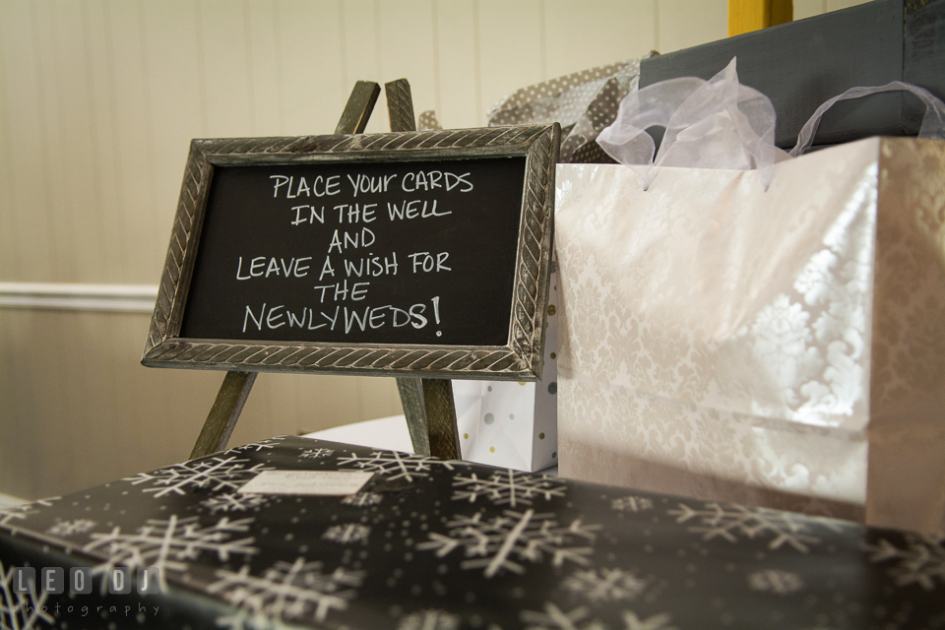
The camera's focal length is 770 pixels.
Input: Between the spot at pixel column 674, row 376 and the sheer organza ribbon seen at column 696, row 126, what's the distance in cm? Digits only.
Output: 19.1
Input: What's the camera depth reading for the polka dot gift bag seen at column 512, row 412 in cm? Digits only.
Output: 75.9
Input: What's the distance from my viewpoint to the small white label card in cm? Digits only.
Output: 52.7
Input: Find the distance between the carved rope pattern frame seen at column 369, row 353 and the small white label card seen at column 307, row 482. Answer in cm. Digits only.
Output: 13.3
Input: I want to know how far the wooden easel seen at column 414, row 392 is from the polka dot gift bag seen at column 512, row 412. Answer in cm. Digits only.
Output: 11.3
